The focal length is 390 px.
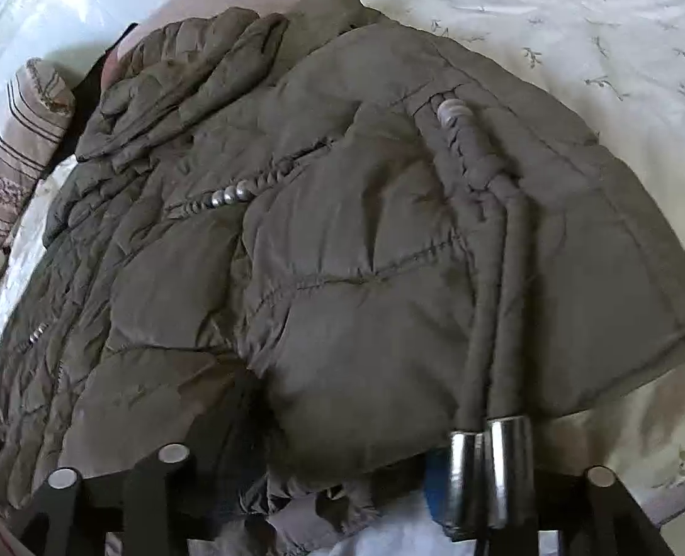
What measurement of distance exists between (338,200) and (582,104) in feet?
0.436

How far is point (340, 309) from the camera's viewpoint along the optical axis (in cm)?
10.8

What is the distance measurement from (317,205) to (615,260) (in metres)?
0.096

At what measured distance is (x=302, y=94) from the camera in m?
0.228

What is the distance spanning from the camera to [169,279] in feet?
0.544

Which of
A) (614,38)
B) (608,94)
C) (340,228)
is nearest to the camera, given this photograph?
(340,228)

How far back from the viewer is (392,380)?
0.088 m

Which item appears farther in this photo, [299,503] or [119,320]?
[119,320]

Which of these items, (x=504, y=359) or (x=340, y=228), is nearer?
(x=504, y=359)

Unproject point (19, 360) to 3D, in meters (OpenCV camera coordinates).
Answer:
(-0.304, 0.078, 0.265)

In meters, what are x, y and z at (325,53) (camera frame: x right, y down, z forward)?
(-0.011, -0.157, 0.239)

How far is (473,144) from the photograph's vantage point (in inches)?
4.33

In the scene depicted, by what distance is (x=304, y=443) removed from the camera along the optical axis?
90 mm

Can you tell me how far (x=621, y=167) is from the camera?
82 millimetres

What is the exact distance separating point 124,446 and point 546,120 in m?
0.181

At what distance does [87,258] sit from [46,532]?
0.298 meters

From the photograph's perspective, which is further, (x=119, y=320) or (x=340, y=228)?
(x=119, y=320)

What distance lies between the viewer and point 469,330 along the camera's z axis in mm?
85

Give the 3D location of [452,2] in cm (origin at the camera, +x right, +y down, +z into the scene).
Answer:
(11.5, -27.9, 30.9)

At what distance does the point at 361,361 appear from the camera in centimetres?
9.5

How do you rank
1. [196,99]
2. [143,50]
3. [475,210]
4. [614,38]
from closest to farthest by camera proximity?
1. [475,210]
2. [614,38]
3. [196,99]
4. [143,50]

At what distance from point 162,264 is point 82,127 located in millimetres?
830

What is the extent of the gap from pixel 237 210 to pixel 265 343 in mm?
91
